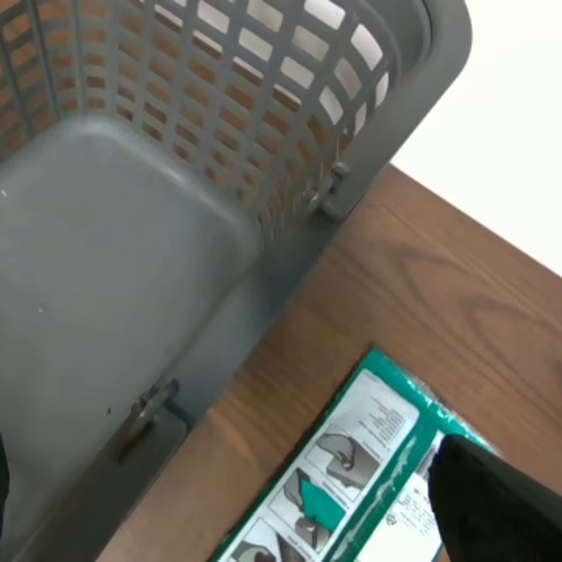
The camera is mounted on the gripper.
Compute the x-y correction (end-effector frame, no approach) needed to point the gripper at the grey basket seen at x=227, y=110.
0.3 centimeters to the right; 1.8 centimeters up
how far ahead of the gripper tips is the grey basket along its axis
about 34.6 centimeters
